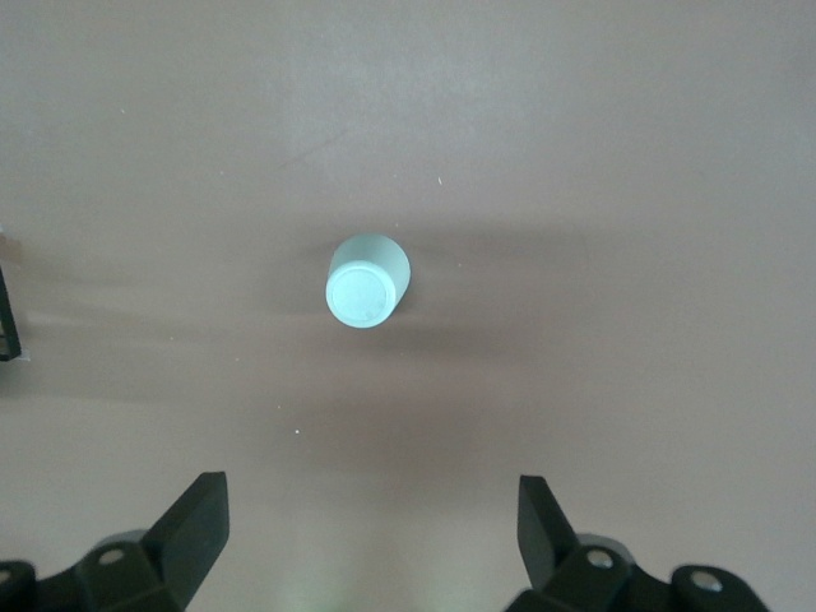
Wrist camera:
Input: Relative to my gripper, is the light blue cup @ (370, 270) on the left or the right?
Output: Left
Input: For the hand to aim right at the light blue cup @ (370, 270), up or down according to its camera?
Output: Up
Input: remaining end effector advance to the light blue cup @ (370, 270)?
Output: Approx. 0.234 m
